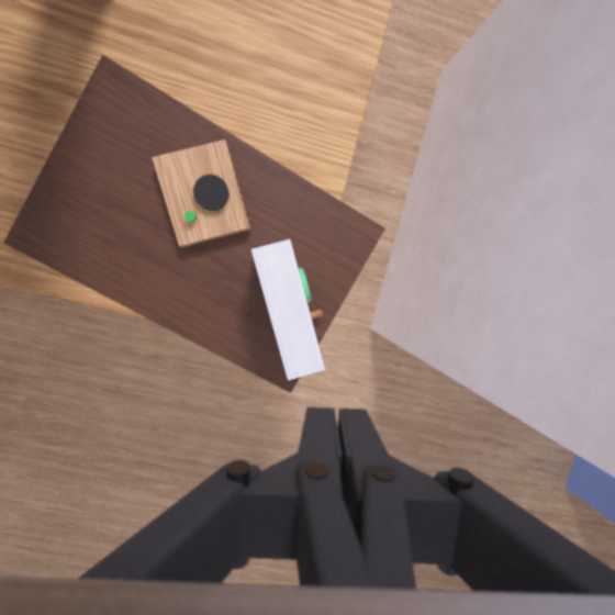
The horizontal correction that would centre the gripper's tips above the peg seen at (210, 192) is 16.7 cm.
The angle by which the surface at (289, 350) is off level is 0 degrees.
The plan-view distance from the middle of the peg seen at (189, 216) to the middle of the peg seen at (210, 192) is 4.0 cm.
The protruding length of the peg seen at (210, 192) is 0.9 cm.
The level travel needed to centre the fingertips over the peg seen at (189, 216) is 16.1 cm.
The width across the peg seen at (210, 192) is 4.4 cm.
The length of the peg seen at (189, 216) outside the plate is 1.1 cm.
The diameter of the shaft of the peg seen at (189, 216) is 1.3 cm.
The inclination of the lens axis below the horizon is 82 degrees.
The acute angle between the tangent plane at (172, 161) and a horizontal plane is 0 degrees.
